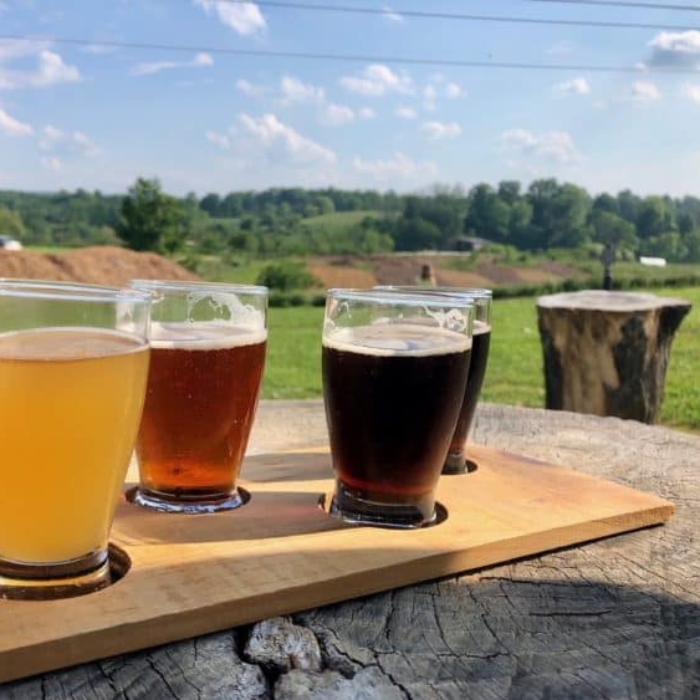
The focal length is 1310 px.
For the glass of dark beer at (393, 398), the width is 0.054 m.
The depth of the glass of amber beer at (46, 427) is 0.422 m.
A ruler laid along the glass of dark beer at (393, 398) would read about 0.092 m.
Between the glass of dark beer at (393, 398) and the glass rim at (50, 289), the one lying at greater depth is the glass of dark beer.
